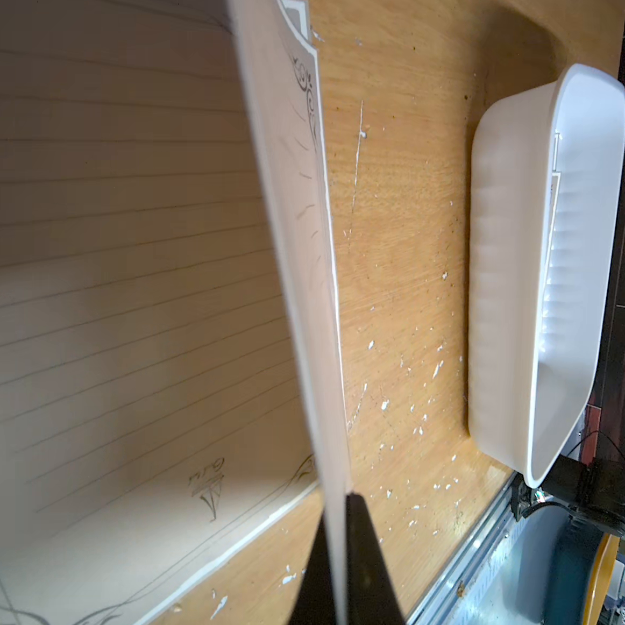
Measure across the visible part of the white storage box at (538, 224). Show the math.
Real size ≈ 30.2 cm
Opposite edges: (511, 467), (555, 81)
Apparent size = √((555 − 511)² + (467 − 81)²) = 388 px
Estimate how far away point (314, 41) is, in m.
0.19
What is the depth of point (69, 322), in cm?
13.1
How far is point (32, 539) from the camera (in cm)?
13.2
